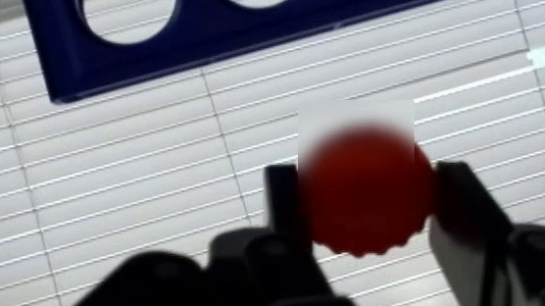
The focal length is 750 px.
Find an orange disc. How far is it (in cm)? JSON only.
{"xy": [364, 206], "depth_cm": 15.3}
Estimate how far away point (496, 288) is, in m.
0.13
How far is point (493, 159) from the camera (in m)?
0.75
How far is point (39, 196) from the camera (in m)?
0.71
